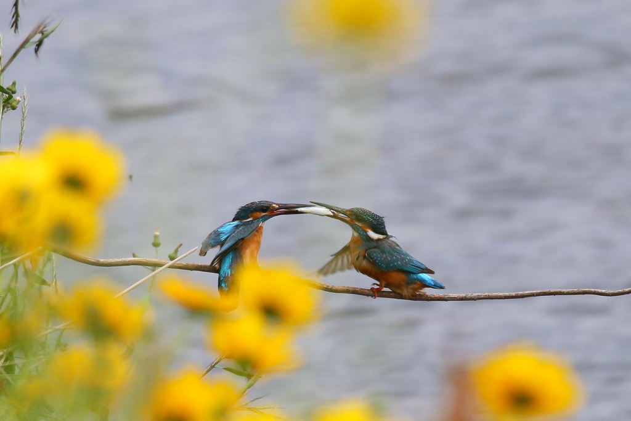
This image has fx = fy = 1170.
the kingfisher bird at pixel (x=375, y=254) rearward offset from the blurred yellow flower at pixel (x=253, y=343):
527 mm
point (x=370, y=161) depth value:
563 mm
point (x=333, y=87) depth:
546 mm
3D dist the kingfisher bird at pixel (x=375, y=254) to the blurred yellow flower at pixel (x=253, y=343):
536 mm
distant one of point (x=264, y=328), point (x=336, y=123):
point (x=264, y=328)
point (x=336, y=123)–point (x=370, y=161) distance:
25 mm
